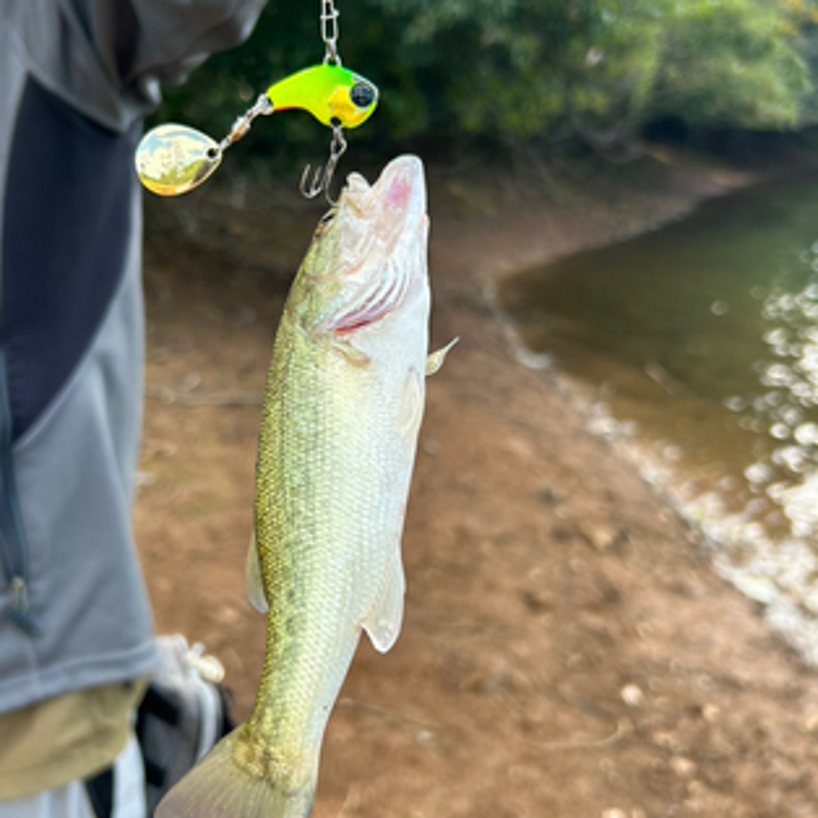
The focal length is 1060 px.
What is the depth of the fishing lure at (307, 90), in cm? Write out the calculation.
Edges: (136, 175), (372, 83)
Physical span ≈ 9.4 cm
Apparent span = √((372 - 136)² + (175 - 83)²) = 253 px
Depth = focal length · physical span / apparent span = 1060 · 9.4 / 253 = 39.4 cm
